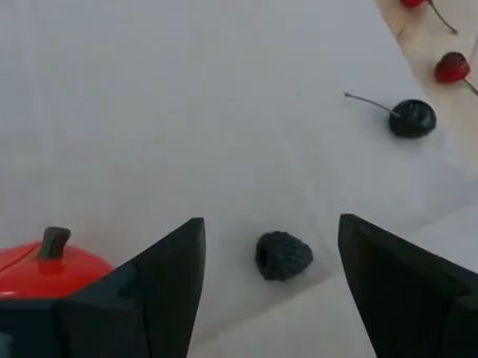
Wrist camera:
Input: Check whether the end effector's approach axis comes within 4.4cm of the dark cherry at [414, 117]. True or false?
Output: false
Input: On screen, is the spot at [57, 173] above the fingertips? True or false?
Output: true
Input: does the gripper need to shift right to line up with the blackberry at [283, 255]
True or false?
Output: true
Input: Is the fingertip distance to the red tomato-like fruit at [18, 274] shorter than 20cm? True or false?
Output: true
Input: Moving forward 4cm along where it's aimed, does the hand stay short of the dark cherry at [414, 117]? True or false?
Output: true
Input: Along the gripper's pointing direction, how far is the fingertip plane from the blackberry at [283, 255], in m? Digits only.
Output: 0.042
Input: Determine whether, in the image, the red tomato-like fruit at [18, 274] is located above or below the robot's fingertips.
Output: below
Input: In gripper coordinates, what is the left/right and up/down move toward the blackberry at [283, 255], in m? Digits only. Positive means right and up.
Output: 0.011, -0.037
